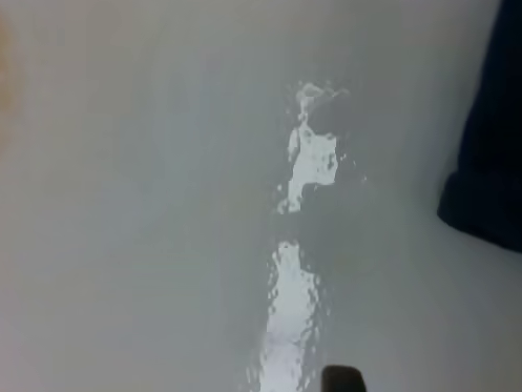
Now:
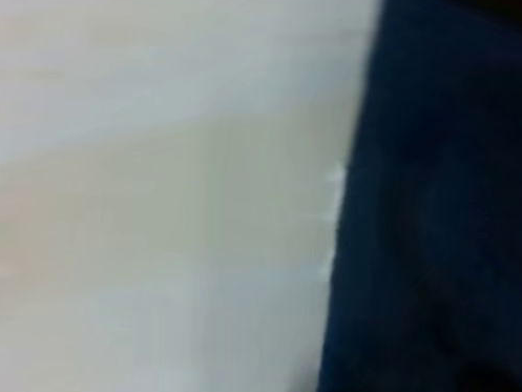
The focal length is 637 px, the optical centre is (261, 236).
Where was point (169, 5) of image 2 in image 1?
out of view
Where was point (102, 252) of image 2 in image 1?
out of view
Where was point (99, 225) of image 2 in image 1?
out of view
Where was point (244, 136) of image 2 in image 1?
out of view
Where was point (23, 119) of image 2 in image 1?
out of view
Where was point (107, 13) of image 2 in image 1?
out of view
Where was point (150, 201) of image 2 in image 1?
out of view
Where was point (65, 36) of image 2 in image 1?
out of view
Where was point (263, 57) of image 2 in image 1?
out of view
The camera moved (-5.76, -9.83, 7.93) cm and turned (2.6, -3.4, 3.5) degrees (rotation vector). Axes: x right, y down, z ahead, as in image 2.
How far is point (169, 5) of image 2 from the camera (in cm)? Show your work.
Same point in image 1: out of view, so can't triangulate
Estimated depth ≈ 13.8 cm
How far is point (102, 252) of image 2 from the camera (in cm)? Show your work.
Same point in image 1: out of view, so can't triangulate
Estimated depth ≈ 14.9 cm
